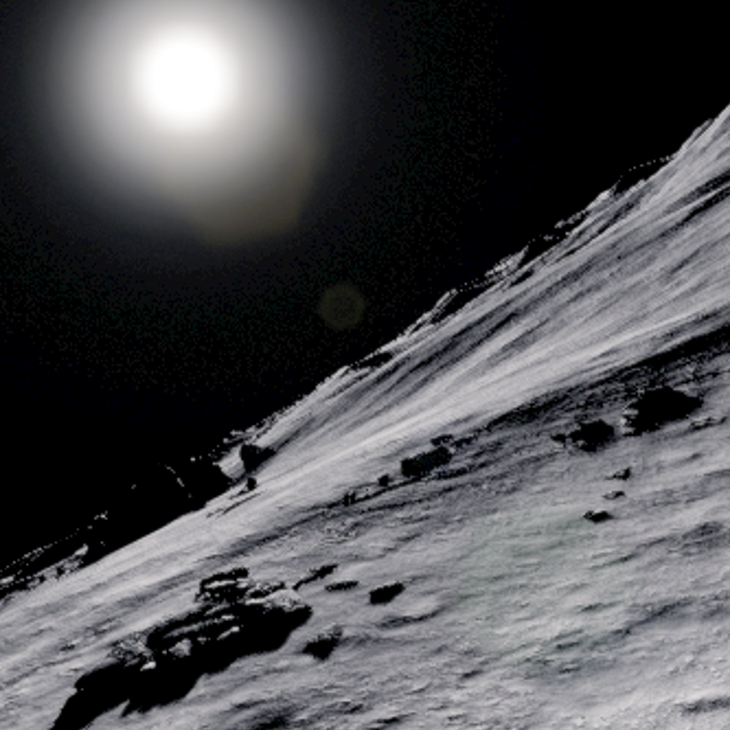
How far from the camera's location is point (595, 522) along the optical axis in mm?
15076

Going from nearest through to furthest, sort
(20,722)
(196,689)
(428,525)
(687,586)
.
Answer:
(687,586) → (196,689) → (20,722) → (428,525)

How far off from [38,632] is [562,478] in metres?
20.2

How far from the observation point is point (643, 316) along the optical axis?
4425cm

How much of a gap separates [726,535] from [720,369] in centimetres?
1438

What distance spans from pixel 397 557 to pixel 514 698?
834 centimetres

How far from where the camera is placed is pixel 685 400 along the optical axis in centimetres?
2276

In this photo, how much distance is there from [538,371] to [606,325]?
436 inches

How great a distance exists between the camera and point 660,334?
3483 centimetres

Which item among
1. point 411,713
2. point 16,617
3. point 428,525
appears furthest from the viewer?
point 16,617

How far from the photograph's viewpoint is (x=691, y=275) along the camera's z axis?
5000 centimetres

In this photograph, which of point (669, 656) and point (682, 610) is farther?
point (682, 610)

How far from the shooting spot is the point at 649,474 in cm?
1710

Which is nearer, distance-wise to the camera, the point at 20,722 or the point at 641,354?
the point at 20,722

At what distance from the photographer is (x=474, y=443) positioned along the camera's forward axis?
27.5 metres

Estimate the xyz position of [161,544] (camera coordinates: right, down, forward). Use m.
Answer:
(-11.79, 10.54, 41.24)

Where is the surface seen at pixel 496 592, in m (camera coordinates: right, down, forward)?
(2.48, 4.28, 13.00)

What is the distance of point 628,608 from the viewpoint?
410 inches

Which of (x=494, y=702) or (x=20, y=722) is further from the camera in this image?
(x=20, y=722)

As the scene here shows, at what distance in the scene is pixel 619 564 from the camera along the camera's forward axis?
40.5 ft

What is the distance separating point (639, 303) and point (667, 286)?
101 inches

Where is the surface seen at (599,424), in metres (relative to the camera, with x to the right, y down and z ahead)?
(7.88, 2.01, 23.19)

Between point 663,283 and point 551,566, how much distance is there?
4612 centimetres
